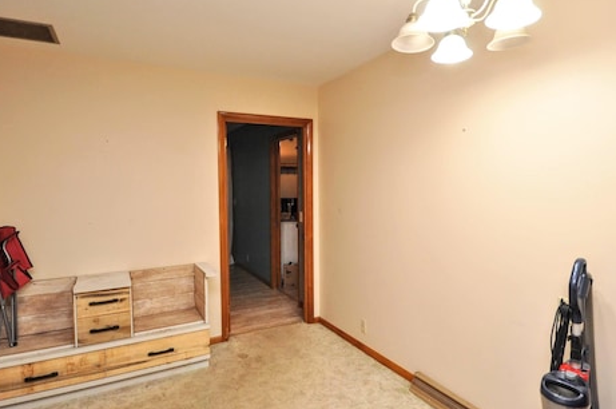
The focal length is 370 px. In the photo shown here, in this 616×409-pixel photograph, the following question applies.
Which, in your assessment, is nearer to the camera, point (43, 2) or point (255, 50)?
point (43, 2)

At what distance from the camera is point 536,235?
190 centimetres

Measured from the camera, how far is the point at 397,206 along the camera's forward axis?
2870 mm

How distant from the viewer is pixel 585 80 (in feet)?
5.40

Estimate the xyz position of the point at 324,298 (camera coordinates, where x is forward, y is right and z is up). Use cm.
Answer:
(399, 18, -102)

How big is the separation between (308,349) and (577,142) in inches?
106

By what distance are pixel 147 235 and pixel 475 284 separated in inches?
105

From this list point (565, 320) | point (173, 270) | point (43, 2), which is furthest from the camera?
point (173, 270)

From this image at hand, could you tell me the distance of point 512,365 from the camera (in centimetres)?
204

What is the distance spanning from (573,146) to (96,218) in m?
3.37

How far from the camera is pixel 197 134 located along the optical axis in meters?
3.45

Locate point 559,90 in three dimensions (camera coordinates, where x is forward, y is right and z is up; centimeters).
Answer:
(175, 123, 56)

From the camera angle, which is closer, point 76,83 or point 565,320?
point 565,320

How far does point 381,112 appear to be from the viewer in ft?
9.86

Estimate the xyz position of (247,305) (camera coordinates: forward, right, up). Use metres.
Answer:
(4.60, -0.73, -1.25)

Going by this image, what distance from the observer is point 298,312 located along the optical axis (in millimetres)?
4347

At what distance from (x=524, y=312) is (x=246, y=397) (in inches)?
76.1

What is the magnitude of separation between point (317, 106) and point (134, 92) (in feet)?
5.76

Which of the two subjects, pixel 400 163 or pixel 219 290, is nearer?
pixel 400 163

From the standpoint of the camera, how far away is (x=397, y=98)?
2.81m

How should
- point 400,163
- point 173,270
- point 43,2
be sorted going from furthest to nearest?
1. point 173,270
2. point 400,163
3. point 43,2

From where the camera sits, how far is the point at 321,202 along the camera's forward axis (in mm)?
3966

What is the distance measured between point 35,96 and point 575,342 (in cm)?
382
